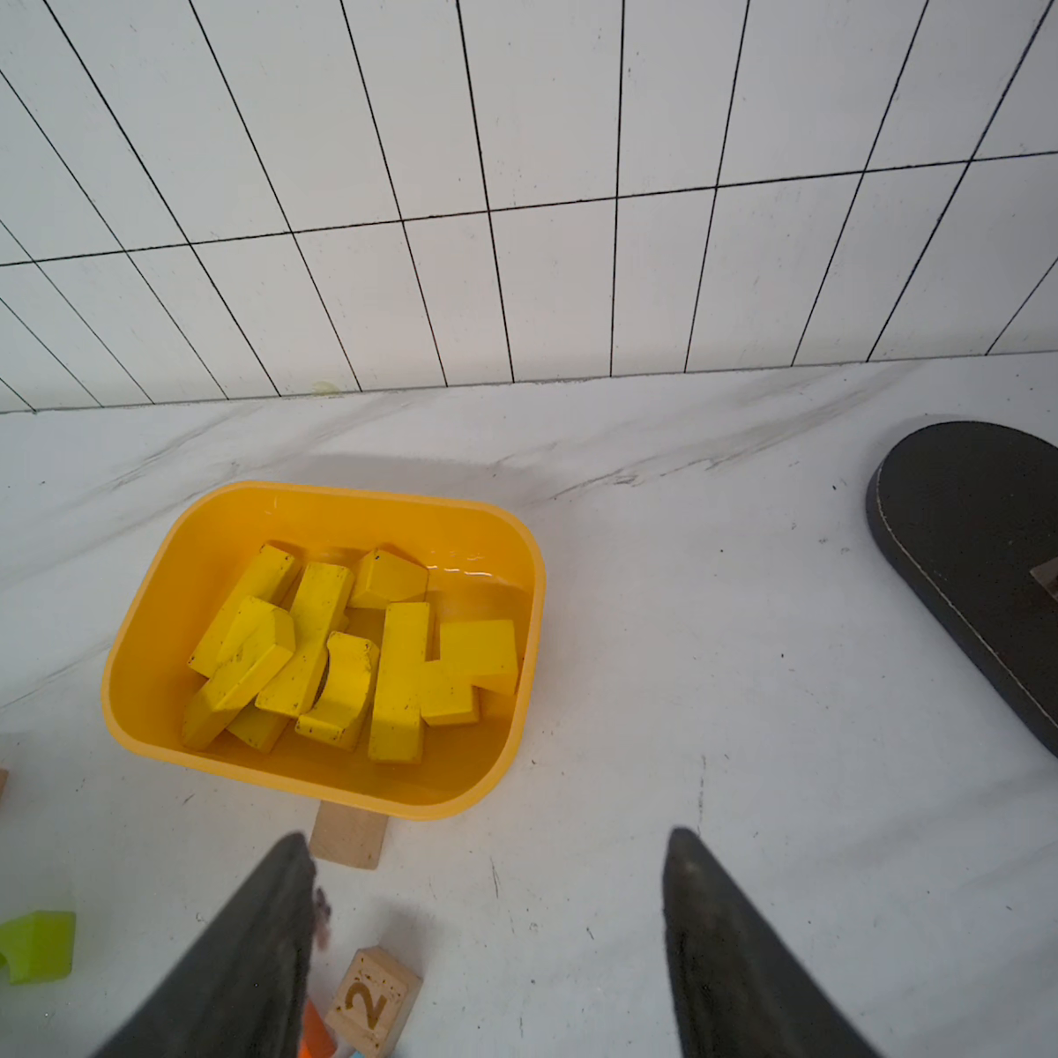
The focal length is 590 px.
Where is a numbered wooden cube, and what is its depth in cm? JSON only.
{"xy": [379, 986], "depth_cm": 27.7}
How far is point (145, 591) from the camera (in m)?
0.36
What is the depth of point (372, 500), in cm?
36.9
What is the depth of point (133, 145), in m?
0.36
